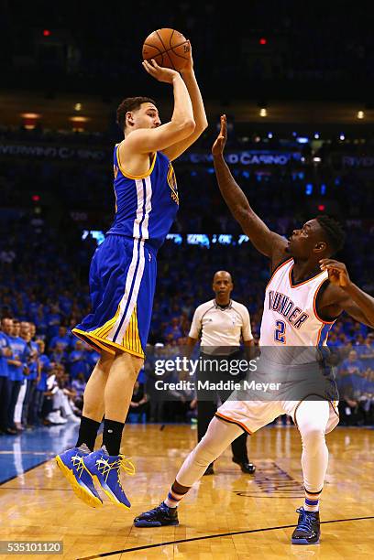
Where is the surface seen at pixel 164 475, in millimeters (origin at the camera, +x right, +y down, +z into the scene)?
(-232, 2018, 7875)

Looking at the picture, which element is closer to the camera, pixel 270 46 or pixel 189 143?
pixel 189 143

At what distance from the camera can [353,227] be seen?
92.9ft

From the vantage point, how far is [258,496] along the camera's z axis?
6.48 metres

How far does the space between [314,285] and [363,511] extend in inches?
80.3

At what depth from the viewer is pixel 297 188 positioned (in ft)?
95.3

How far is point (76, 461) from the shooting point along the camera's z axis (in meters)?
4.29

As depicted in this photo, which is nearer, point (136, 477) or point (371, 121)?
point (136, 477)

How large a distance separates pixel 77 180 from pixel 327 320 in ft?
82.4

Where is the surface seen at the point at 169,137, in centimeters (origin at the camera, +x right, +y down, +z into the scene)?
(-10, -83, 445)

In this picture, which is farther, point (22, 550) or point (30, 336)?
point (30, 336)

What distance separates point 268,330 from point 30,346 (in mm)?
9354

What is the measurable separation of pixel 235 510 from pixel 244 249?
69.5 feet

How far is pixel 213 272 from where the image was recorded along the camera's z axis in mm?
25297

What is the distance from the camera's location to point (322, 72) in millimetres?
30828

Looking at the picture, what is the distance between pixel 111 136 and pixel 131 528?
26.8 metres

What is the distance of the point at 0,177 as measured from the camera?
28859mm

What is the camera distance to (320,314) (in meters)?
4.84

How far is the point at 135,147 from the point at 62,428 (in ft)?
34.4

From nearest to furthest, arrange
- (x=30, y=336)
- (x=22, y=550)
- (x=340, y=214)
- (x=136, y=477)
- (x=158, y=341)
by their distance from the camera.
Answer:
(x=22, y=550), (x=136, y=477), (x=30, y=336), (x=158, y=341), (x=340, y=214)

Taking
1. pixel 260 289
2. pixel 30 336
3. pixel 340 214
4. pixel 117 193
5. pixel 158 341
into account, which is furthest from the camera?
pixel 340 214

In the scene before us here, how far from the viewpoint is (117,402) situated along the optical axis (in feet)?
14.6

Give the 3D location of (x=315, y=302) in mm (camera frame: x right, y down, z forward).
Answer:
(815, 142, 4836)
